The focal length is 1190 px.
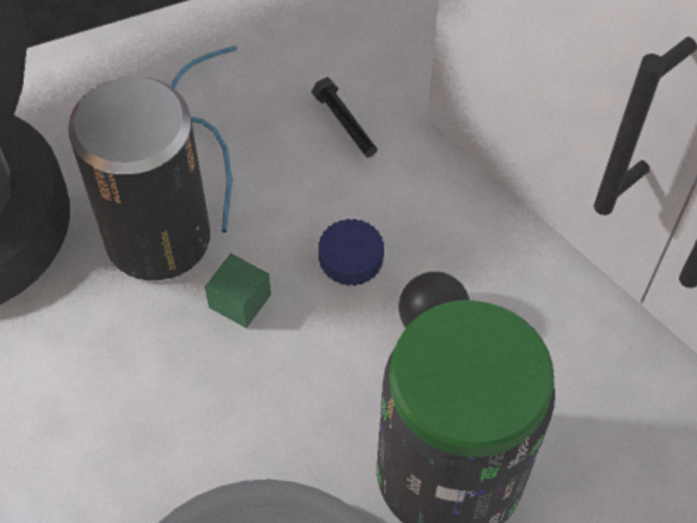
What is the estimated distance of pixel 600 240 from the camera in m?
0.72

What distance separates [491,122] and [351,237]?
112 mm

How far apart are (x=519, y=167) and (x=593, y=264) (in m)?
0.08

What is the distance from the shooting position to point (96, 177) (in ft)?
2.11

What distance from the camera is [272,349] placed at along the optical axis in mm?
710

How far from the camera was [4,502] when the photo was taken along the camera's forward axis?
66.0 cm

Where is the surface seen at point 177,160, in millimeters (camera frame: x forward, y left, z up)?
(645, 92, 54)

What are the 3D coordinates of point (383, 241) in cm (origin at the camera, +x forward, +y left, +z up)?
(73.4, -2.2, 1.2)

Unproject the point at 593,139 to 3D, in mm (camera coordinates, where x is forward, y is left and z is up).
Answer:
(662, -137, 68)

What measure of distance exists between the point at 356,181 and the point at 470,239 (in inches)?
3.31

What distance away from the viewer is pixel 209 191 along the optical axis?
769mm

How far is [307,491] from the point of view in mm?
646

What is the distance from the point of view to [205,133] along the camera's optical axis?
79.3 cm

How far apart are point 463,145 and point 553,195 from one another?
0.08m

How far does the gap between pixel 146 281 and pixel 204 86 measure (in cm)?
15.8

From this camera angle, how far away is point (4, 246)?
2.316 ft

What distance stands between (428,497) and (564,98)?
0.765 ft

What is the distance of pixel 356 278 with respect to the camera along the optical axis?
28.60 inches
